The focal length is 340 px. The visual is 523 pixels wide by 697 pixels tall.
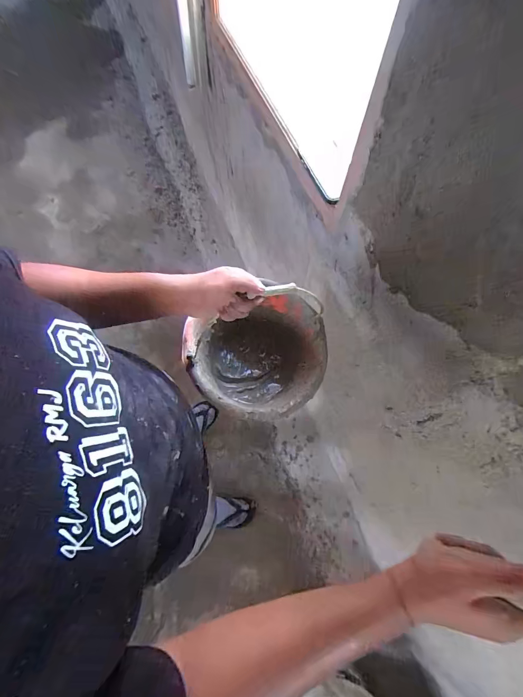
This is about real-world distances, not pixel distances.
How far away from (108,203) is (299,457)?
156.4 cm

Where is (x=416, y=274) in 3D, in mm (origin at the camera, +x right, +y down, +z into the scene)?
(217, -104, 476)

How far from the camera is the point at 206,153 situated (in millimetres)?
1614

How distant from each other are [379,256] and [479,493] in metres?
0.379

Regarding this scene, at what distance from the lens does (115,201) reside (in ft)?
5.724

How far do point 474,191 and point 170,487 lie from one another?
477 millimetres

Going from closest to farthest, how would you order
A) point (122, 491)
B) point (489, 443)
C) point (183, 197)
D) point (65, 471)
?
1. point (65, 471)
2. point (122, 491)
3. point (489, 443)
4. point (183, 197)

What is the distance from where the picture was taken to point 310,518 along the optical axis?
131.2cm

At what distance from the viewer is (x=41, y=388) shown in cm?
24.6

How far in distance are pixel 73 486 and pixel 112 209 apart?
1.819 metres

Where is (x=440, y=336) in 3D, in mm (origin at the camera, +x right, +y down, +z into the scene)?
(240, -17, 453)

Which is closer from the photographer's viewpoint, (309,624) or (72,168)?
(309,624)

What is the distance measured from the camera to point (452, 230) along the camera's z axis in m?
0.414

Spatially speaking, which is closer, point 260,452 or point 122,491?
point 122,491

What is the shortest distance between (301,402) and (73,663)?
47.8 centimetres

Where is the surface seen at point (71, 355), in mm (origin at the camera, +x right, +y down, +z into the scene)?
(-162, 6, 289)

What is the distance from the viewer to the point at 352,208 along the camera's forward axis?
55.2cm

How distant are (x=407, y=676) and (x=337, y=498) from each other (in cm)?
55.4

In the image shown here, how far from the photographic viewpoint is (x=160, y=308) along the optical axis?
46.4cm

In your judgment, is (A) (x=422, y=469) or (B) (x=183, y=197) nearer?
(A) (x=422, y=469)

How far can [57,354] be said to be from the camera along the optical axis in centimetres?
27.5

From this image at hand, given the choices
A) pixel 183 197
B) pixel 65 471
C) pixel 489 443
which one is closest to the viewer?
pixel 65 471

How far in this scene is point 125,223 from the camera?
1744 mm
